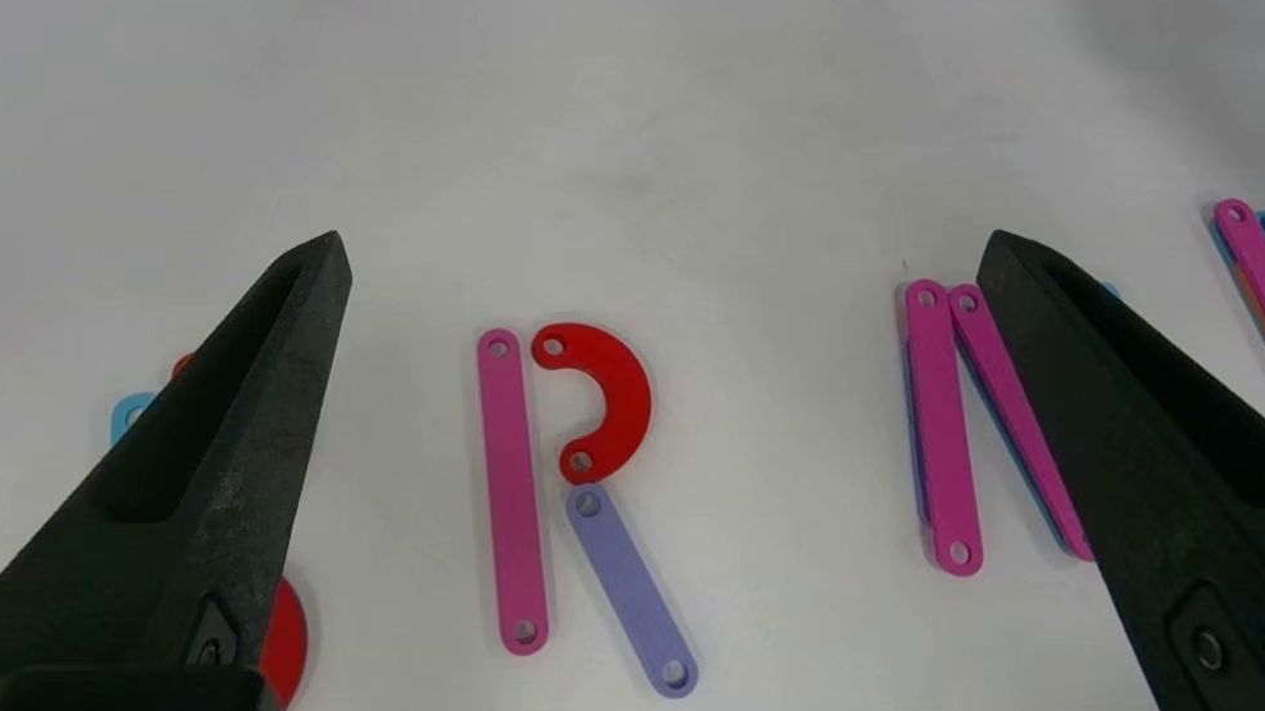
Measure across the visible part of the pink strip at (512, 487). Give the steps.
True size ~ 12.9 cm
Endpoints: (499, 329), (526, 653)
Size in the image = sqrt((526 - 499)**2 + (653 - 329)**2) = 325 px
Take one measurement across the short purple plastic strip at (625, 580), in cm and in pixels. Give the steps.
True size ~ 8.7 cm
Endpoints: (577, 487), (684, 694)
Size in the image = sqrt((684 - 577)**2 + (694 - 487)**2) = 233 px
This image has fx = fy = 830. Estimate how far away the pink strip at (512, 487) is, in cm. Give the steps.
Distance = focal length * true size / size in the image = 830 * 12.9 / 325 = 32.9 cm
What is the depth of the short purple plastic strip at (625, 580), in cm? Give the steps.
Distance = focal length * true size / size in the image = 830 * 8.7 / 233 = 31.0 cm
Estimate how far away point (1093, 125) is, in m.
0.45
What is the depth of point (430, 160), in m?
0.39
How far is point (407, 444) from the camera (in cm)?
33.6
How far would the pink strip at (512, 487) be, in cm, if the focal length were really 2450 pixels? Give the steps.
Distance = focal length * true size / size in the image = 2450 * 12.9 / 325 = 97.2 cm
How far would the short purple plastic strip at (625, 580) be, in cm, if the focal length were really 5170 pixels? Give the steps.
Distance = focal length * true size / size in the image = 5170 * 8.7 / 233 = 193.0 cm
